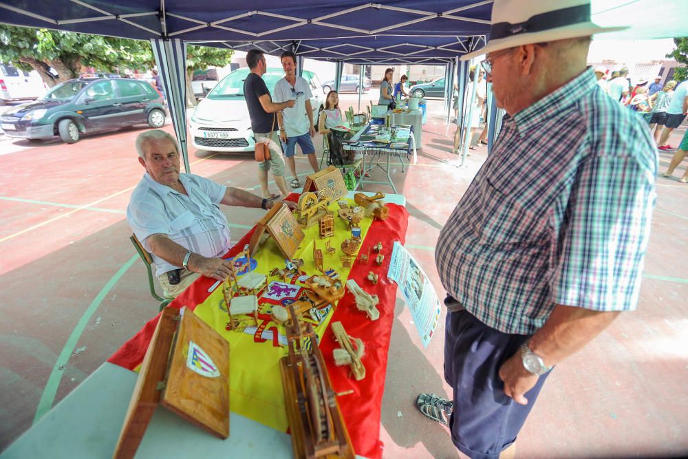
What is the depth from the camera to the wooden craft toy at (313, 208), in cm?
228.1
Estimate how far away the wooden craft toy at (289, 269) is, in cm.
174.3
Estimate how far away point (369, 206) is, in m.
2.412
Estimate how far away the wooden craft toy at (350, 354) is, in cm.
120.2
